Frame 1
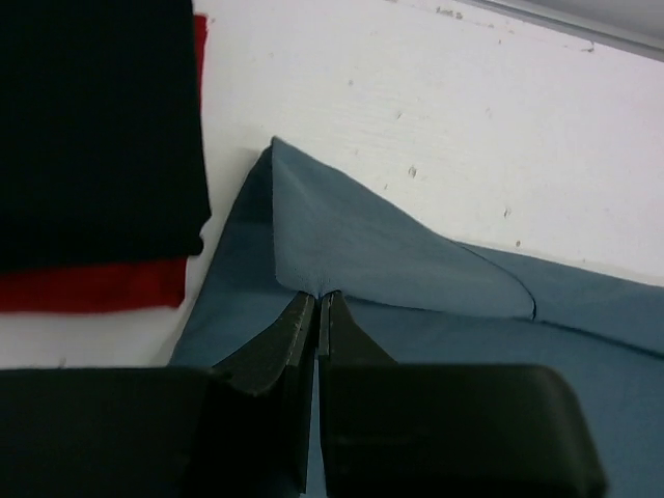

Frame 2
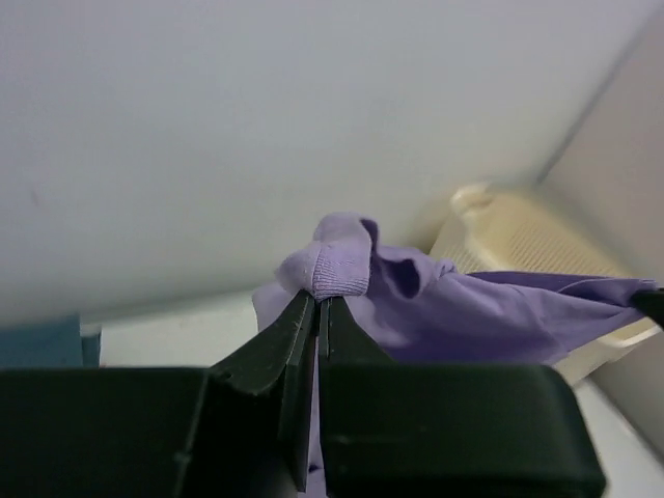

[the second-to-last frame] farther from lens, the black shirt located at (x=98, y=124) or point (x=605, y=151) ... Point (x=605, y=151)
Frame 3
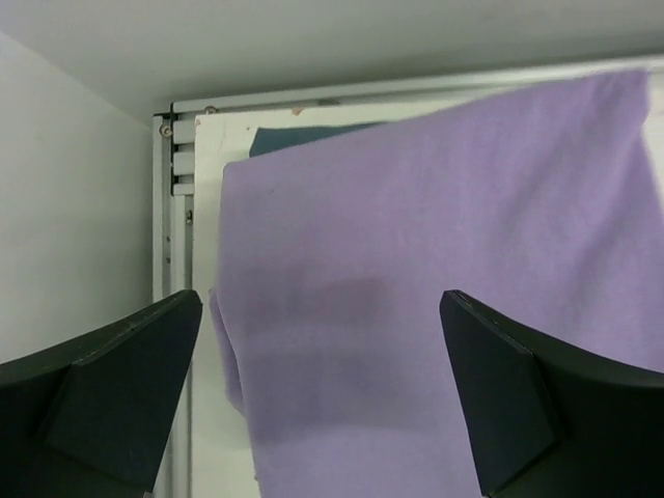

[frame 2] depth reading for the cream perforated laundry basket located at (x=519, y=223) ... 863 mm
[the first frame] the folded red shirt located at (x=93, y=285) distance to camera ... 224 mm
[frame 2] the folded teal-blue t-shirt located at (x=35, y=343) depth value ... 487 mm
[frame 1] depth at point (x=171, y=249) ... 224 mm
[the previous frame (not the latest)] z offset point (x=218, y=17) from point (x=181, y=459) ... 392 mm
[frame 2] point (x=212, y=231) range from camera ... 614 mm
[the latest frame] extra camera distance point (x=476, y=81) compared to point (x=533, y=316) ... 118 mm
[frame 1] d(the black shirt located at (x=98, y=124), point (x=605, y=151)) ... 411 mm
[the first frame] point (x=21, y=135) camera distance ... 200 mm
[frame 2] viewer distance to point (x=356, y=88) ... 545 mm
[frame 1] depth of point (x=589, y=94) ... 377 mm
